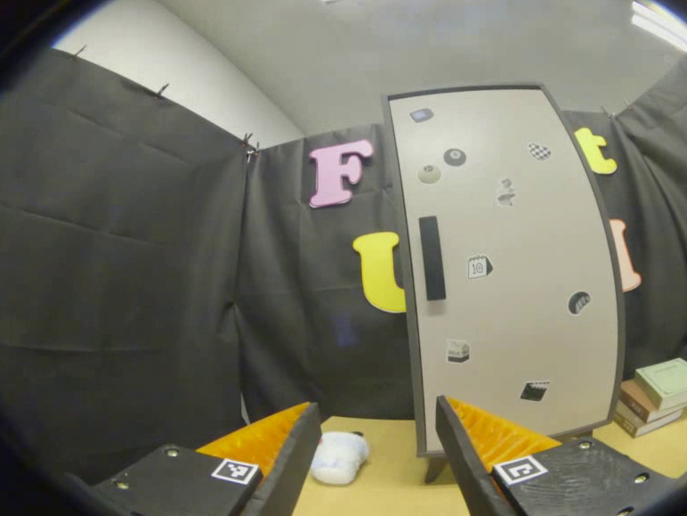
Input: Find the distance between the cabinet located at x=513, y=274 and the camera. (in meters) Answer in a sentence.
Output: Measured from the camera, the cabinet located at x=513, y=274 is 0.40 metres away.
Input: In this picture, how far from the camera is the spot at pixel x=261, y=388, in meters? Answer in a sentence.
Output: The spot at pixel x=261, y=388 lies at roughly 1.06 metres from the camera.
Input: Which one is closer to the lens, the spot at pixel x=230, y=167 or the spot at pixel x=477, y=102, in this image? Answer in a sentence.
Output: Of the spot at pixel x=230, y=167 and the spot at pixel x=477, y=102, nearest the camera position is the spot at pixel x=477, y=102.
